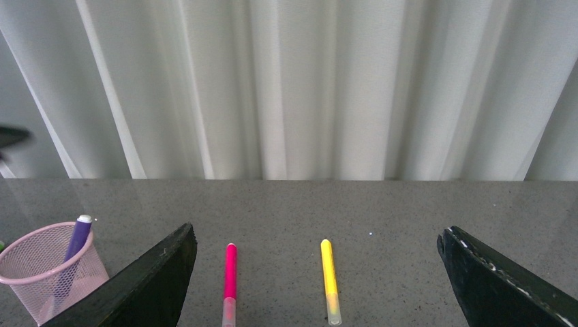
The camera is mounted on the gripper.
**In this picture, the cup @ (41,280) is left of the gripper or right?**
Easy: left.

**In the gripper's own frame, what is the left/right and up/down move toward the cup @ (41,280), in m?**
Go 0.246 m left and 0.143 m down.

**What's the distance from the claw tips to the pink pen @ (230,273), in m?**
The gap is 0.302 m.

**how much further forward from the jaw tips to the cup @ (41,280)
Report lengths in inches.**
The cup @ (41,280) is 3.1 in ahead.

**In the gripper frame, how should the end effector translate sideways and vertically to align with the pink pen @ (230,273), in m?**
Shift 0.092 m left and 0.237 m down.

